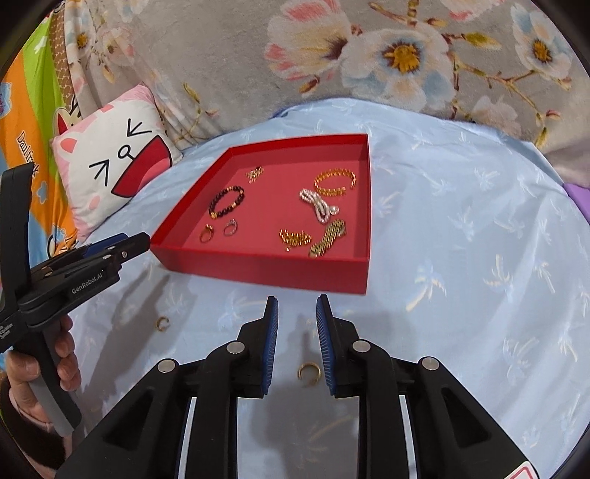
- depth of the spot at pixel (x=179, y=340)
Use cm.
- around 19.0 cm
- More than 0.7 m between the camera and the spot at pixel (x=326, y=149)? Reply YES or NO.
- NO
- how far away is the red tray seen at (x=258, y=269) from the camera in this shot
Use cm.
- around 19.5 cm
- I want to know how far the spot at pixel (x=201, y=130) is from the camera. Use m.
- around 0.526 m
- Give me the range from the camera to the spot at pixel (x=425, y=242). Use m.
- around 0.211 m
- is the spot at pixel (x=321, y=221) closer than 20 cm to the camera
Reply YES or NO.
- NO
